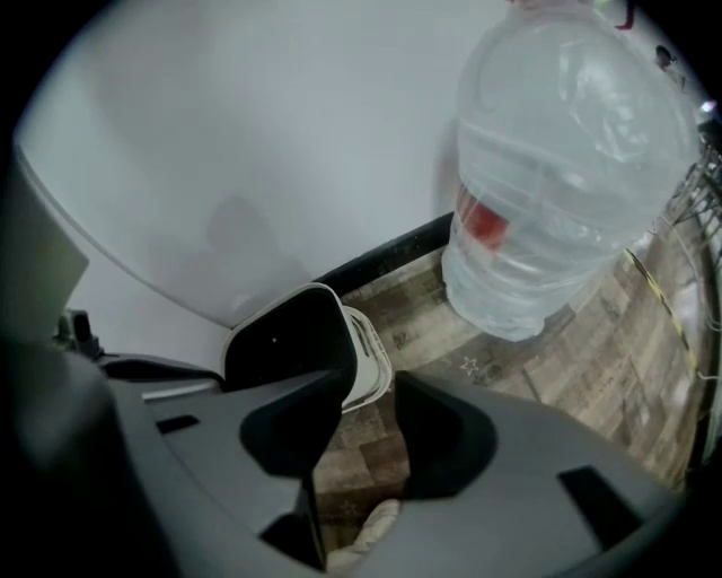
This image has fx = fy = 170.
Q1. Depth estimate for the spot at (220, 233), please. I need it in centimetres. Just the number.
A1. 23.1

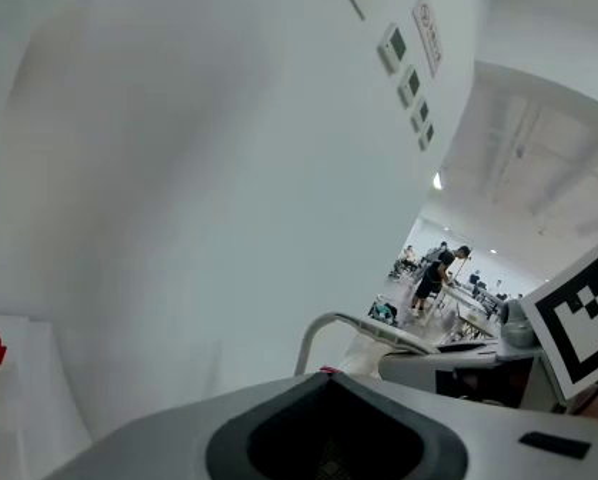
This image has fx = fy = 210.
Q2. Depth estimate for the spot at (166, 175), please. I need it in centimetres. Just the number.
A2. 23.8

